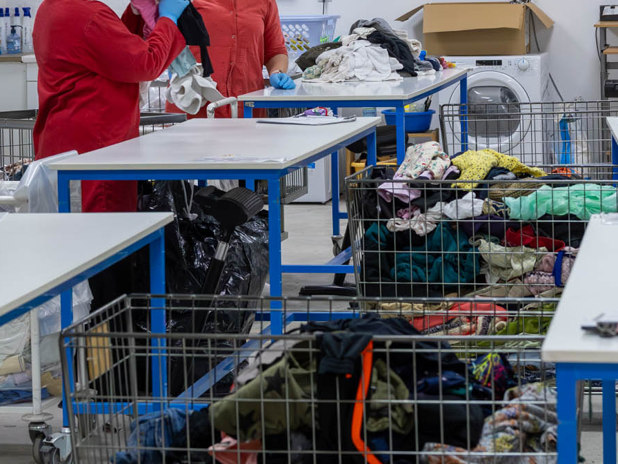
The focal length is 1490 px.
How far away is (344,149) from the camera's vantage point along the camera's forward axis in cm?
865

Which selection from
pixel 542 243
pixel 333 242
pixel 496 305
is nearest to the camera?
pixel 496 305

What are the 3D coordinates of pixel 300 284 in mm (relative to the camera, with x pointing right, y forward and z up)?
(-40, 7114, -247)

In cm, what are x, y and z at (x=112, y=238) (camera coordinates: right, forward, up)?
(-42, 321, -1)

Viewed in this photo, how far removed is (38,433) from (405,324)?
2.04 m

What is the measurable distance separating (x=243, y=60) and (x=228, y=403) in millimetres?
4339

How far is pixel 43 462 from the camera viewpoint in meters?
4.45

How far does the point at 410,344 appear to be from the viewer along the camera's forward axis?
8.23 ft

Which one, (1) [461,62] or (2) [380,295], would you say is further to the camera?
(1) [461,62]

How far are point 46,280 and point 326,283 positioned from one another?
4376 millimetres

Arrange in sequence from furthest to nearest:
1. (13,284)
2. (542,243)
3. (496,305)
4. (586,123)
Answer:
(586,123), (542,243), (496,305), (13,284)

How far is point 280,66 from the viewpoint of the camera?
6.92 meters

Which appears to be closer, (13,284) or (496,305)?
(13,284)

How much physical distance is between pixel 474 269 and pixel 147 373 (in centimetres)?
109

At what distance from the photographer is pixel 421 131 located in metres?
7.32

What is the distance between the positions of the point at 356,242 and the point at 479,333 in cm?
121

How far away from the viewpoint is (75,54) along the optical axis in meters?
4.84

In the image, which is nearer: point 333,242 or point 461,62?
point 333,242

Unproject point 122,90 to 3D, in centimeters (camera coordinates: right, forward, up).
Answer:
(-62, 499, 48)

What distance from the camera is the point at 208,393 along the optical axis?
2677 millimetres

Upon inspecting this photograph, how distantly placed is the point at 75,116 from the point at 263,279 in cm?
94

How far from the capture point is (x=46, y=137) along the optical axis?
496cm

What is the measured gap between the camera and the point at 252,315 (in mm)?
3262
